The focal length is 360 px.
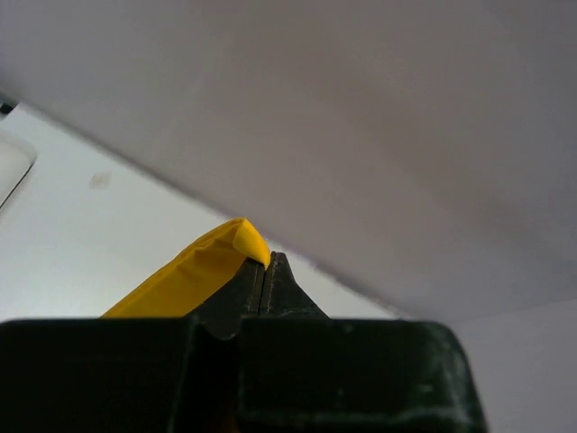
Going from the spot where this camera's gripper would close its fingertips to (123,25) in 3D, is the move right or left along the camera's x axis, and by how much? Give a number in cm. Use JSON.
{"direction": "left", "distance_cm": 18.6}

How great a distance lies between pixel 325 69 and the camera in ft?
1.383

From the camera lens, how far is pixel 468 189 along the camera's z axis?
0.532m

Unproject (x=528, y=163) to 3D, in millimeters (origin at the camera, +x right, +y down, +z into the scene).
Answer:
(335, -76, 475)

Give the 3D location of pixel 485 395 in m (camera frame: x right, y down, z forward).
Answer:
(0.444, 0.383, 0.763)

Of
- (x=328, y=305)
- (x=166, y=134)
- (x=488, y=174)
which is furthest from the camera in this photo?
(x=328, y=305)

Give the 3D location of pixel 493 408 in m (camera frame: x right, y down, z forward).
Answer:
(0.448, 0.397, 0.739)

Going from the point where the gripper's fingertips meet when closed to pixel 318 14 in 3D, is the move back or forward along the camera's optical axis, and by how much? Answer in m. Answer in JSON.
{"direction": "forward", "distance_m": 0.225}

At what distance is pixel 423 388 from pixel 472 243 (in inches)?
27.05

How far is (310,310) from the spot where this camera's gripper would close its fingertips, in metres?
0.067

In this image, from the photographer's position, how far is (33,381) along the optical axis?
31mm

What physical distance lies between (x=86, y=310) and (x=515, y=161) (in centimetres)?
61.4

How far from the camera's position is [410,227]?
62.9 centimetres

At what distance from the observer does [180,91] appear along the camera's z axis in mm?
484

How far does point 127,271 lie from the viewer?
522 mm

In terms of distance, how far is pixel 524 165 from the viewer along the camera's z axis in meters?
0.479

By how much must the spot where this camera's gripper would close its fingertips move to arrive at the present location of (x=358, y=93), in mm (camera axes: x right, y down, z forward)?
(101, -174, 289)

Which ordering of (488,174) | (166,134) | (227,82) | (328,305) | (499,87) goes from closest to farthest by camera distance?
1. (499,87)
2. (227,82)
3. (488,174)
4. (166,134)
5. (328,305)

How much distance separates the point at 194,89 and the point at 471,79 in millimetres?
345

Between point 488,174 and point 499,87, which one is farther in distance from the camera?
point 488,174

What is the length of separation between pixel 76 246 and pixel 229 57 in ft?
1.090

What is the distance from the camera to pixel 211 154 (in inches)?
22.43

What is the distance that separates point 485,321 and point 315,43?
767 millimetres

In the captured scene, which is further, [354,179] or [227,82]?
[354,179]

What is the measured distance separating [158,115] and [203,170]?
0.388 ft

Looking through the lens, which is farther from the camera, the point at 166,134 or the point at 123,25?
the point at 166,134

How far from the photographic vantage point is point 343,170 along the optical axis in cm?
54.8
